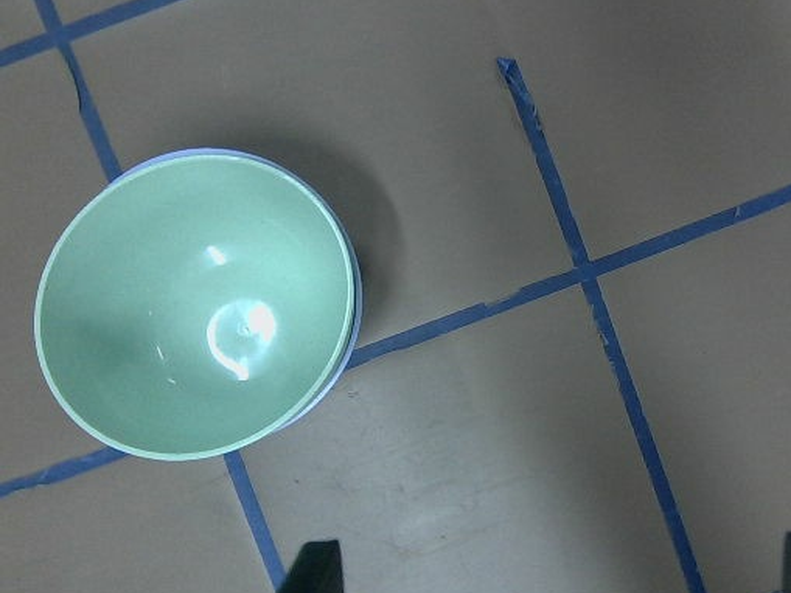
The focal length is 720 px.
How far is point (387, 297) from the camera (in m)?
0.436
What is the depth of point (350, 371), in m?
0.437
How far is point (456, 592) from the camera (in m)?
0.449
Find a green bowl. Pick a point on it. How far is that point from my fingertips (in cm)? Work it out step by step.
Where the fingertips would meet: at (557, 552), depth ≈ 16.0 cm
Green bowl: at (198, 303), depth ≈ 41.9 cm
Ahead = object depth - fingertip depth = 41.9 - 16.0 = 25.9 cm
Right of the fingertips ≈ -18.9 cm
Down from the fingertips ≈ -5.2 cm
Total distance = √(ahead² + right² + down²) = √(25.9² + (-18.9)² + (-5.2)²) = 32.5 cm
